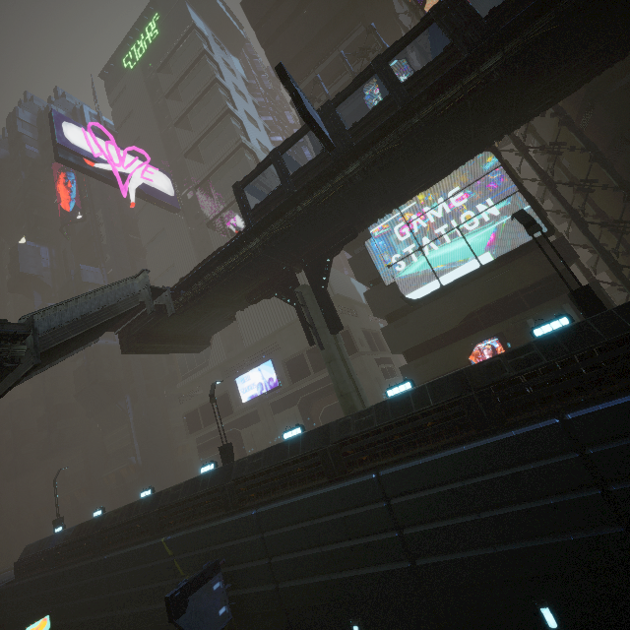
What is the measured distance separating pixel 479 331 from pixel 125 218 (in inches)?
2291

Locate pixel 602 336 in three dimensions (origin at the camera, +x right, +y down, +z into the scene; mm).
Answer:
(8398, 617, 9188)

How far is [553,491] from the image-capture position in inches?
347

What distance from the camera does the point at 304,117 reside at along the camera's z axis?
11.8 m

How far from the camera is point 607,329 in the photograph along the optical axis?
922 centimetres

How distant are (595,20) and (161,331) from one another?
24.6 m

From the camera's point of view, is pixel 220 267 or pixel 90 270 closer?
pixel 220 267

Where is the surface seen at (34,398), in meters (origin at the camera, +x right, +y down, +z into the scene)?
(-43.68, 12.97, 49.12)

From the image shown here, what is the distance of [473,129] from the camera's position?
13867mm

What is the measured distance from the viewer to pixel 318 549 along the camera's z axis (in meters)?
12.0

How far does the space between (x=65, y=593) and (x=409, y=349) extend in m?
27.2

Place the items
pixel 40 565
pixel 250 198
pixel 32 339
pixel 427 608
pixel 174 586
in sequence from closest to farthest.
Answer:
pixel 427 608
pixel 32 339
pixel 174 586
pixel 40 565
pixel 250 198

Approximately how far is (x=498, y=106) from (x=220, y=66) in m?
47.9

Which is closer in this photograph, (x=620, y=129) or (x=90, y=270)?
(x=620, y=129)

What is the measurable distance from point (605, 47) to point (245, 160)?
110 feet

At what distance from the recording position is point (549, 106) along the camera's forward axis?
1438 centimetres

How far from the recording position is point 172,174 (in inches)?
1731

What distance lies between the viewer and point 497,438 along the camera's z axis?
9.60m

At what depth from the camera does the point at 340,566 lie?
37.8 ft

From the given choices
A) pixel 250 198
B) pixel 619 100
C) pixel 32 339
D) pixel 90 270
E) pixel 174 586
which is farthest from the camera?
pixel 90 270

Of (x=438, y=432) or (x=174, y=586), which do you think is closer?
(x=438, y=432)

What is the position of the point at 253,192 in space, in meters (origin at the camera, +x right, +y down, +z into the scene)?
(-3.67, -7.30, 18.77)

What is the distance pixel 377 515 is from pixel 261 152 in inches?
1713
